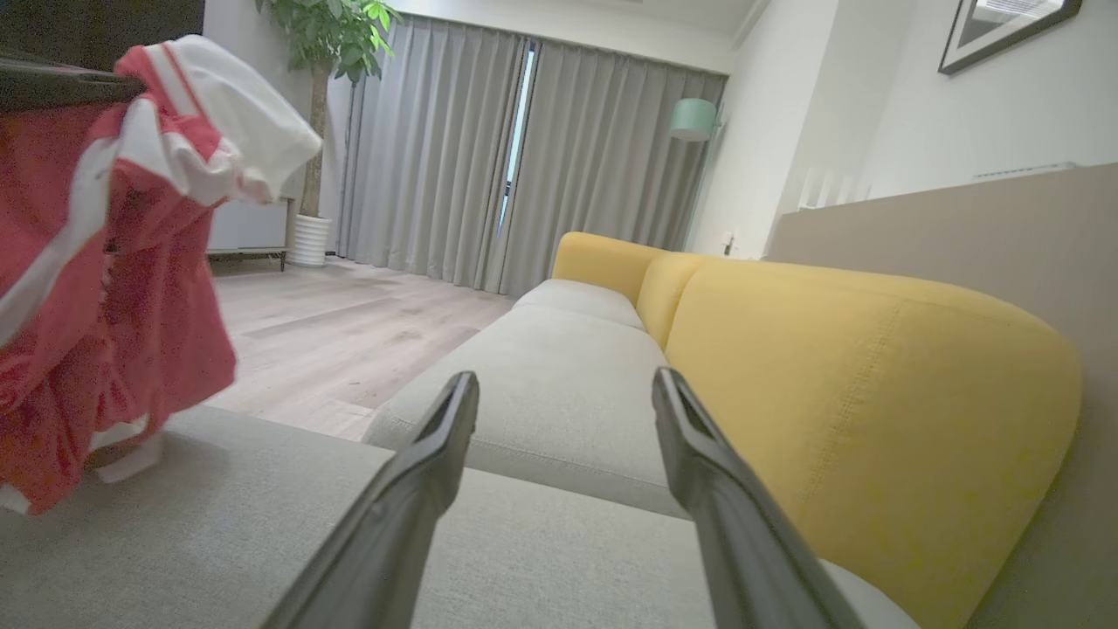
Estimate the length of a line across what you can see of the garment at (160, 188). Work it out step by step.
True span ≈ 25.7 cm
Edge pixels: (160, 44), (160, 428)
Apparent span = 428 − 44 = 384 px
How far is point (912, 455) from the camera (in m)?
0.493
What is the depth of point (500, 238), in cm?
364.7
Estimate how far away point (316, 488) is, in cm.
36.0
